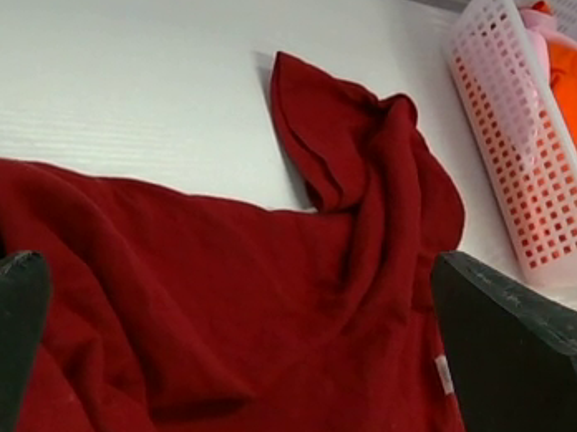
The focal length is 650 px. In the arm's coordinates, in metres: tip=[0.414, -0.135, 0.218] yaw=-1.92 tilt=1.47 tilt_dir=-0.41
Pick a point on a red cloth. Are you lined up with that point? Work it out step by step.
Red cloth: pixel (237, 416)
Spot straight below the gripper: (62, 384)
Error right in the picture ≈ 0.123 m
Error up in the picture ≈ 0.020 m (as if seen from straight overhead; perspective puts the point's pixel below the landing spot)
Picture right, in the arm's axes = (cos(yaw), sin(yaw)) = (cos(-1.92), sin(-1.92)) = (-0.342, -0.940)
Picture up, in the arm's axes = (-sin(yaw), cos(yaw)) = (0.940, -0.342)
Move = error right × picture right + error up × picture up = 0.123 × (-0.342, -0.940) + 0.020 × (0.940, -0.342) = (-0.023, -0.122) m
New position = tip + move = (0.414, -0.135) + (-0.023, -0.122) = (0.391, -0.257) m
Length of the move = √((-0.023)² + (-0.122)²) = 0.124 m
Lined up (within 0.02 m)? 0.124 ≥ 0.02, so no
